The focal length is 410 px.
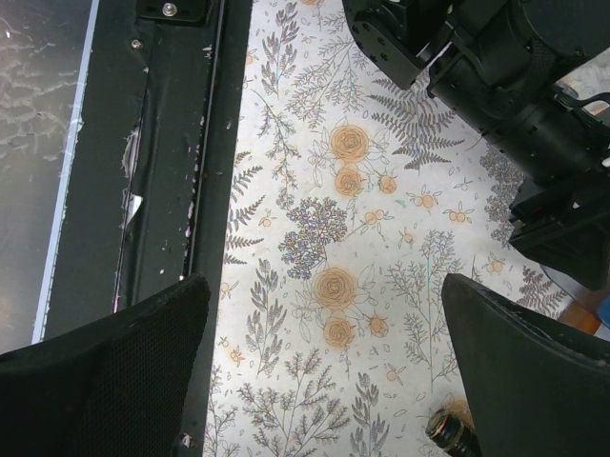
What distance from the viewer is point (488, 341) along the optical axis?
0.107m

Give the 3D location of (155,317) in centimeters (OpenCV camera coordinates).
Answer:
(-3.8, 2.3, 10.6)

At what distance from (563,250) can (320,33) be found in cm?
32.0

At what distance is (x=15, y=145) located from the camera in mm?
415

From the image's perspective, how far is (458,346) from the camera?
132mm

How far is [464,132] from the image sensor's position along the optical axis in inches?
16.60

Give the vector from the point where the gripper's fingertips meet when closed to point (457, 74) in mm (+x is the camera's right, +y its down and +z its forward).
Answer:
(91, -119, 112)

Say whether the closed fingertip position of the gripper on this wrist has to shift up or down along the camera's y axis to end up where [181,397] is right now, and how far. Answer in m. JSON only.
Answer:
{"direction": "down", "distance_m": 0.031}

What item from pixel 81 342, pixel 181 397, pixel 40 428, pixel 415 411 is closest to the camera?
pixel 40 428

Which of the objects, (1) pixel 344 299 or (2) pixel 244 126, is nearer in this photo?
(1) pixel 344 299

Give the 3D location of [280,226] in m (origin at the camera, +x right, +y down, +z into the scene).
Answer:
(-0.023, -0.002, 0.405)

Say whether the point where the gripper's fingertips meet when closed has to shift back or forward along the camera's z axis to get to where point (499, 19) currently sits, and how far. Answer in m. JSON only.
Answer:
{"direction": "forward", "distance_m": 0.066}

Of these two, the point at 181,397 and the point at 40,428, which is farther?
the point at 181,397

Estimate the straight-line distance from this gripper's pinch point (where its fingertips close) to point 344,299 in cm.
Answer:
25.1

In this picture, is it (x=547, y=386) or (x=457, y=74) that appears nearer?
(x=547, y=386)

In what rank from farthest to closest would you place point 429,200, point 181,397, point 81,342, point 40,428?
1. point 429,200
2. point 181,397
3. point 81,342
4. point 40,428

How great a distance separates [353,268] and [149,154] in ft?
0.755

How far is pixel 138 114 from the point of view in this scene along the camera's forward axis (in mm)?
420

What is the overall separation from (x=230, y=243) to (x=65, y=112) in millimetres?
210

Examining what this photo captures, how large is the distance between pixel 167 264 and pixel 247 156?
5.11 inches

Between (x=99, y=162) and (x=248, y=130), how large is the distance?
0.147 metres

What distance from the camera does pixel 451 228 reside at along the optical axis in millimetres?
405

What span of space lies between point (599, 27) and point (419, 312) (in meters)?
0.271

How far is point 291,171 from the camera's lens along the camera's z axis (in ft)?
1.359

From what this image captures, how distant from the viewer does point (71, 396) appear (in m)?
0.073

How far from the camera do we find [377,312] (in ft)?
1.284

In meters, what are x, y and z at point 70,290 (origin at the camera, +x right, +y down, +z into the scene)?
(-0.217, 0.058, 0.391)
